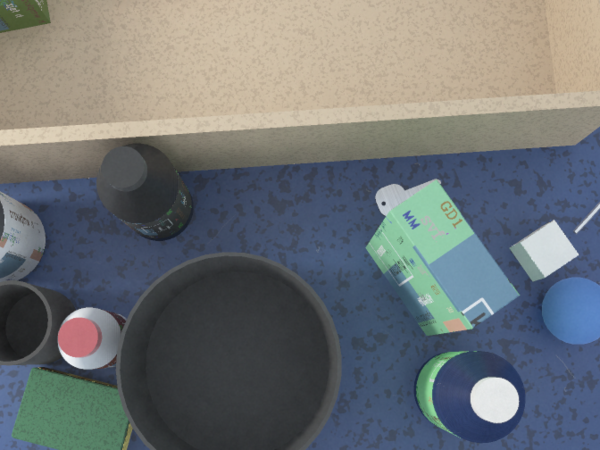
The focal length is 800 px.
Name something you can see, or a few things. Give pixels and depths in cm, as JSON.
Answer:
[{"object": "bottle", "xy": [145, 191], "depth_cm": 58.3}, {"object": "sponge", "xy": [71, 412], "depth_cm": 65.8}]

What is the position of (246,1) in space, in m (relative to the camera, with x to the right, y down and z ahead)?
(-0.050, -0.209, 0.745)

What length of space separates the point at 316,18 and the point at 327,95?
76 millimetres

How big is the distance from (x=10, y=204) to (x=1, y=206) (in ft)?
0.082

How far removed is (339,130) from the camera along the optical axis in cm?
62.5

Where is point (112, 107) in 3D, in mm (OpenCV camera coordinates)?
(-171, -107, 727)

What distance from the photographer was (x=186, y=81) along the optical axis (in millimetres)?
732

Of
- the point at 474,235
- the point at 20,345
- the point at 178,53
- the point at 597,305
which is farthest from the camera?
the point at 178,53

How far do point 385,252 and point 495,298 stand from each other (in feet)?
0.433

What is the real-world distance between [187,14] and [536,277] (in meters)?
0.396

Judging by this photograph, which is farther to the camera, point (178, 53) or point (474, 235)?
point (178, 53)

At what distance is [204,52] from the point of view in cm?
73.6

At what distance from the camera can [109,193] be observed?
0.588 m

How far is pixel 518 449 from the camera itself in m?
0.683

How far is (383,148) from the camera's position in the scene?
2.265 ft

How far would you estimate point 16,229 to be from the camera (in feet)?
2.072

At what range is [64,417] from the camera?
2.158ft

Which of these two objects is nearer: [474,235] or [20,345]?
[474,235]
